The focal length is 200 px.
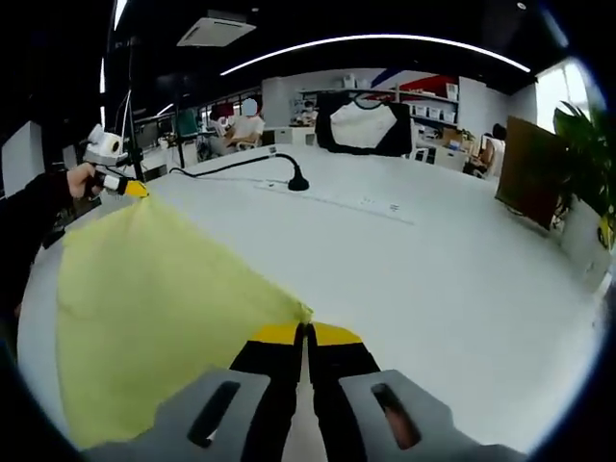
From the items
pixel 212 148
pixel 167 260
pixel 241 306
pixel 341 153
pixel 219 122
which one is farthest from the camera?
pixel 219 122

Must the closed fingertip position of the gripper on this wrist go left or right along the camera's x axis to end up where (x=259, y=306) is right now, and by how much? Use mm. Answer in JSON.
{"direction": "left", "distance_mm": 44}

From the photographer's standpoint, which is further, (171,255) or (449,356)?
(171,255)

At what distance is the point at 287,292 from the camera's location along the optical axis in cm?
15.4

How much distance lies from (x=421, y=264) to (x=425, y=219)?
0.112m

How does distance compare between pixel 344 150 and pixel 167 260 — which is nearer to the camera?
pixel 167 260

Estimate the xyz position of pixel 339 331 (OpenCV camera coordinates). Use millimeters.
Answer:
(16, 51, 91)

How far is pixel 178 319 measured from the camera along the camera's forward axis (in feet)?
0.377

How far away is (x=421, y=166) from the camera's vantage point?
23.92 inches

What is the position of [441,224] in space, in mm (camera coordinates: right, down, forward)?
(193, -7, 244)

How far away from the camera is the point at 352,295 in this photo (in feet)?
0.487

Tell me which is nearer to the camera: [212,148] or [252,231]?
[252,231]

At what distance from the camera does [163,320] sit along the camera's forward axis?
0.111m

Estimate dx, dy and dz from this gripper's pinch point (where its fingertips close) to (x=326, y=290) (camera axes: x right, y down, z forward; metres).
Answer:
(0.005, -0.008, 0.027)

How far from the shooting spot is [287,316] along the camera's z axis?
0.406ft

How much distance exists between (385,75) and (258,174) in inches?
210.11

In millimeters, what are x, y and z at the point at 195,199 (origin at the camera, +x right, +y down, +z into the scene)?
(-205, -56, 336)

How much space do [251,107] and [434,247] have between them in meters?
2.551

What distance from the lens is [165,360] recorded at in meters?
0.085

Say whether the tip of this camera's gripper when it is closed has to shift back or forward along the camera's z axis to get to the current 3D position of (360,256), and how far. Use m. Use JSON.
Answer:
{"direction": "forward", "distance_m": 0.064}

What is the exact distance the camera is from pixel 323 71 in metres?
4.388

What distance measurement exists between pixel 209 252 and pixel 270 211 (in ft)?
0.408

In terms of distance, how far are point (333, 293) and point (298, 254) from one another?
5.8cm

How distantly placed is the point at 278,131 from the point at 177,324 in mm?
3596

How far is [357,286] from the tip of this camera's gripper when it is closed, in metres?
0.044

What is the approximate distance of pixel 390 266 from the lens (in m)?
0.177

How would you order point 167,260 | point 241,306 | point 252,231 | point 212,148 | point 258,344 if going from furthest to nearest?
point 212,148 > point 252,231 > point 167,260 > point 241,306 > point 258,344
